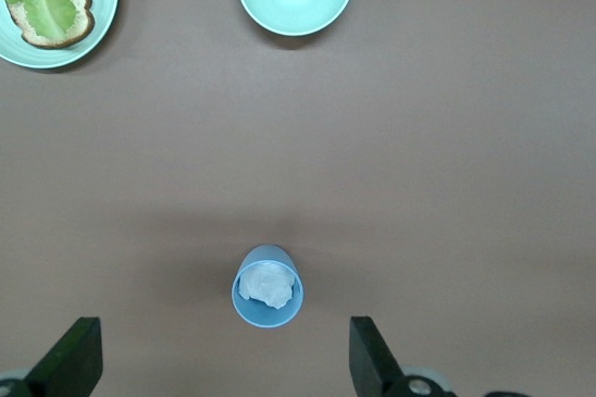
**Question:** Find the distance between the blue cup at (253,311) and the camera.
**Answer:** 0.504 m

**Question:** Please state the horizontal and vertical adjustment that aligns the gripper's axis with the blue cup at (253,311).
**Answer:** 0.010 m to the right; 0.140 m down

